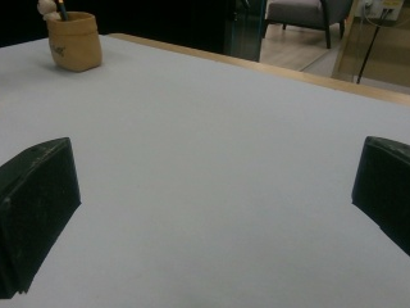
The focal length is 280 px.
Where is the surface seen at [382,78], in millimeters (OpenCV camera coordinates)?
(873, -369, 1391)

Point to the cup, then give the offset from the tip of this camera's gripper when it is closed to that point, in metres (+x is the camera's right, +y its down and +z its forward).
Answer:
(75, 41), offset (-0.204, -0.178, 0.304)

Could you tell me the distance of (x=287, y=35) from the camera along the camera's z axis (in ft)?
11.901

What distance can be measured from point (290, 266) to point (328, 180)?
97mm

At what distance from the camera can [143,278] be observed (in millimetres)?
166

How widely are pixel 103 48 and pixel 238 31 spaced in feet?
4.484

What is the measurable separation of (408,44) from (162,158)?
57.40 inches

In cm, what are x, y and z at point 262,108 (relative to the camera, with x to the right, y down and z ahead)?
(7.1, -5.7, 35.1)

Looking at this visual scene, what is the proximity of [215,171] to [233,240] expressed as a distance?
7.5 cm

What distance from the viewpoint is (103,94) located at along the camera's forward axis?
0.379 metres

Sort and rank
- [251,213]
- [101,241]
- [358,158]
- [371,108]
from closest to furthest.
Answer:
[101,241], [251,213], [358,158], [371,108]

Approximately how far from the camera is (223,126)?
0.312 m

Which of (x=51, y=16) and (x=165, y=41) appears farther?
(x=165, y=41)

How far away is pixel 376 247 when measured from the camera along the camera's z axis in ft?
0.610

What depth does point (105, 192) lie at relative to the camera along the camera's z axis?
0.224m

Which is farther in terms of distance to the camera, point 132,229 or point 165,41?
point 165,41

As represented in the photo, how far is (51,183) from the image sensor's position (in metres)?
0.074

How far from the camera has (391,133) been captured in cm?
30.5
